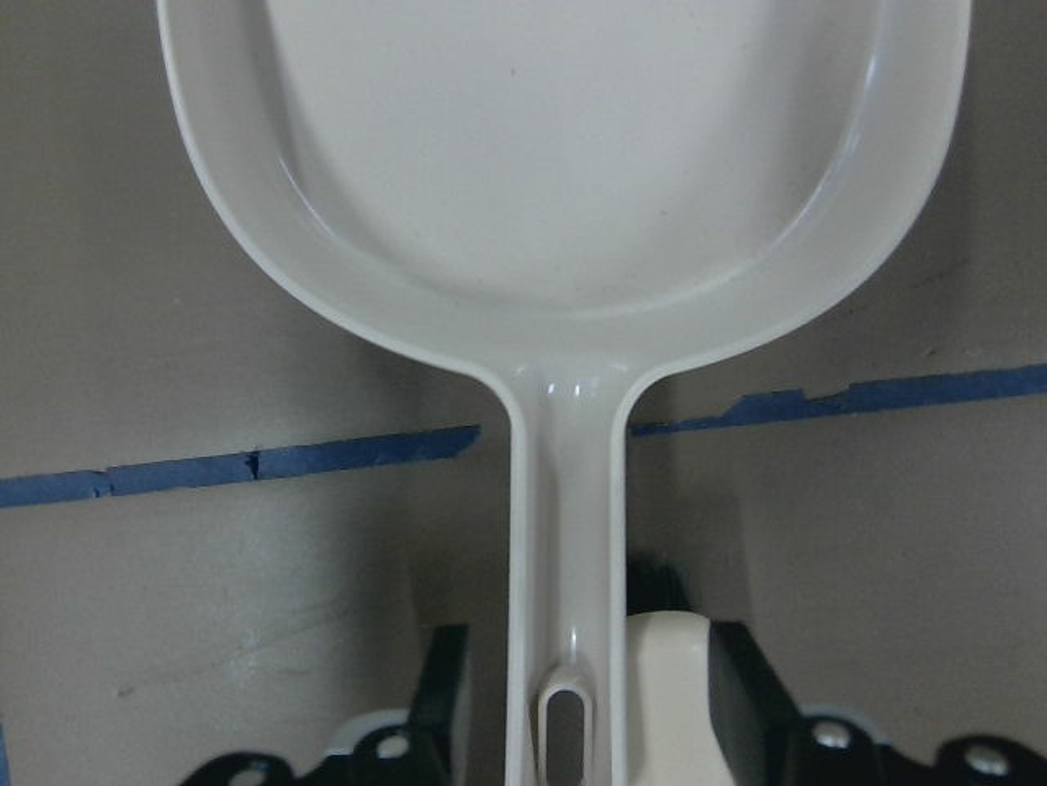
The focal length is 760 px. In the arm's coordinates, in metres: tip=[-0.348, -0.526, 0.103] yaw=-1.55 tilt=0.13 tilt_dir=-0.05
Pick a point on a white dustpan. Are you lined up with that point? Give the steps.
White dustpan: at (565, 203)
Where the gripper would land: (577, 628)
Error right in the picture ~ 0.002 m
Error up in the picture ~ 0.119 m
Picture right, in the arm's axes = (cos(yaw), sin(yaw)) = (cos(-1.55), sin(-1.55)) = (0.021, -1.000)
Picture up, in the arm's axes = (-sin(yaw), cos(yaw)) = (1.000, 0.021)
Move = error right * picture right + error up * picture up = 0.002 * (0.021, -1.000) + 0.119 * (1.000, 0.021) = (0.119, 0.000) m
Target = tip + move = (-0.348, -0.526) + (0.119, 0.000) = (-0.229, -0.526) m
Distance to move = sqrt(0.119**2 + 0.000**2) = 0.119 m
Lined up (within 0.02 m)? 0.119 >= 0.02, so no
